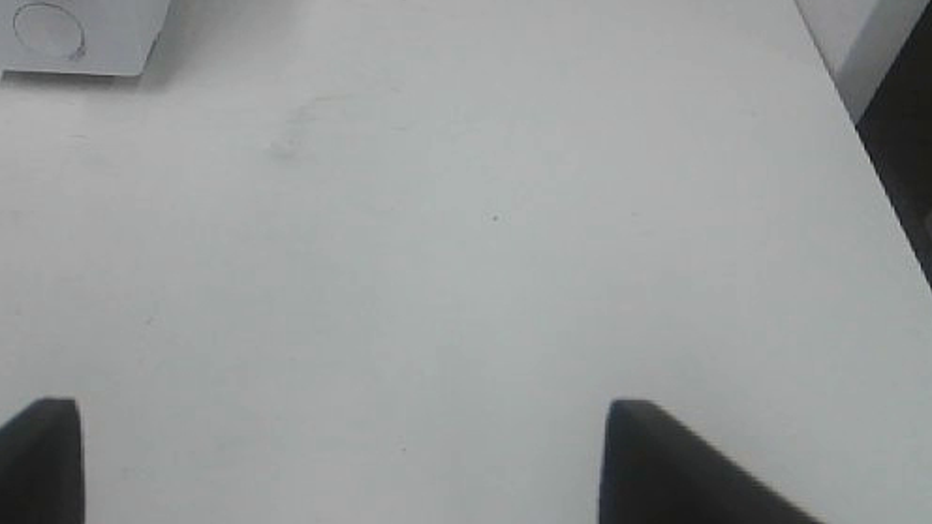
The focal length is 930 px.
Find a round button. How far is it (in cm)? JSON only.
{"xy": [47, 29], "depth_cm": 49.7}
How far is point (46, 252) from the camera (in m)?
0.458
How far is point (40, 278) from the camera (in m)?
0.446
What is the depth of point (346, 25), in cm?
58.2
